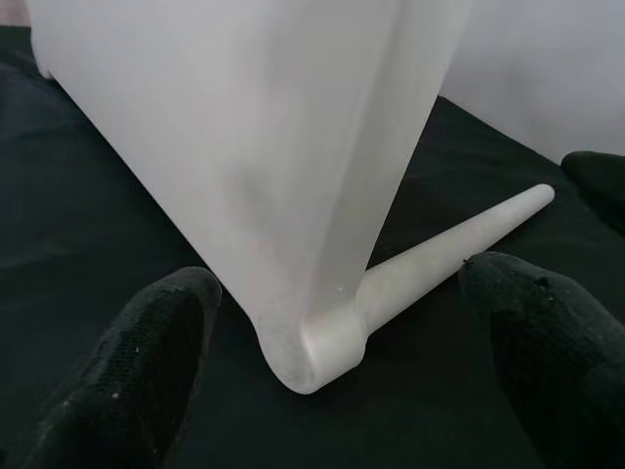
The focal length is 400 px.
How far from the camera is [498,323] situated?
80mm

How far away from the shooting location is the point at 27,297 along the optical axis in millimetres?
247

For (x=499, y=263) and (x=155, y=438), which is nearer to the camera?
(x=155, y=438)

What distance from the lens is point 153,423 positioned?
6.5 centimetres

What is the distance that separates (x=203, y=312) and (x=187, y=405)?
0.020 meters

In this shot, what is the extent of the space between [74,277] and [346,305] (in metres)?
0.190

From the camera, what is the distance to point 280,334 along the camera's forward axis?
204 mm

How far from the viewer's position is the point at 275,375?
22.8cm

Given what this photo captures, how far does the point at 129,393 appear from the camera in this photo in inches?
2.37

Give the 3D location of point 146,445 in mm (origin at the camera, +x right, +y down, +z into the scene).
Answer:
(-28, 33, 63)

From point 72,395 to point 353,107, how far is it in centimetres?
10.7

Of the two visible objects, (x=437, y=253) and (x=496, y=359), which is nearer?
(x=496, y=359)

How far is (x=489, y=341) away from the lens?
0.278 ft

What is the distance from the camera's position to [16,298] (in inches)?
9.61

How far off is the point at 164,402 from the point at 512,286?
0.226ft

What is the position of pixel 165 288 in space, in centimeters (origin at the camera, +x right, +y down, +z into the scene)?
(-3.1, 1.0, 8.1)

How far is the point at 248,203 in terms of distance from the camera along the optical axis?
189 mm

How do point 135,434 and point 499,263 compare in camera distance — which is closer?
point 135,434

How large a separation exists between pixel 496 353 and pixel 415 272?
174 millimetres

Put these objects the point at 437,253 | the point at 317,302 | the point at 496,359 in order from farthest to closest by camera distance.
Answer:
1. the point at 437,253
2. the point at 317,302
3. the point at 496,359

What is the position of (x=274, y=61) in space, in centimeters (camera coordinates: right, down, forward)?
(-1.6, -6.7, 14.8)

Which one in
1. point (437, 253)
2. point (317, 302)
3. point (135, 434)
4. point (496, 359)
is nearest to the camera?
point (135, 434)

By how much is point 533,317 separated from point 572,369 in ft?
0.034
